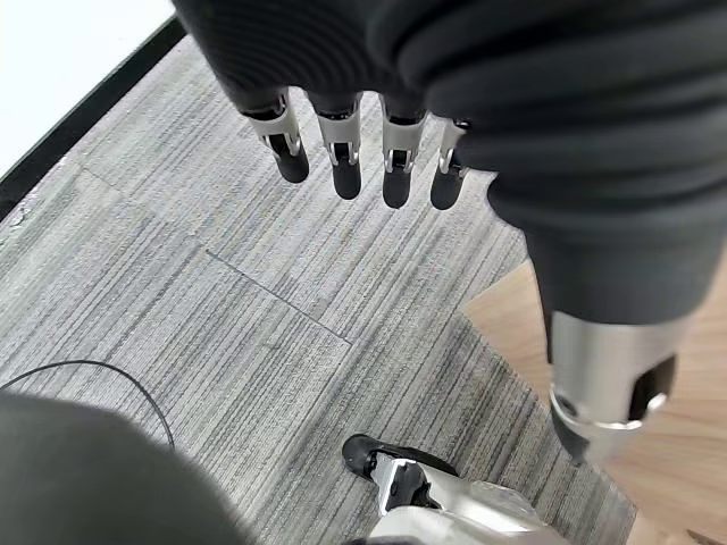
Pixel 394,191 sits 17.9 cm from the camera.
By my estimate, pixel 60,32 is 59.2 cm from the camera.
The range offset of pixel 415,292 beyond pixel 658,491 is 18.8 cm.
The distance separating pixel 415,292 and pixel 127,161 is roughly 58.9 cm.
The estimated depth of pixel 446,312 from the camera is 62.1 cm.
Pixel 127,161 is at a depth of 66.9 cm.
A straight line from pixel 394,191 to pixel 60,32 would be 78.3 cm long.
Pixel 30,250 sits 62.3 cm from the camera.
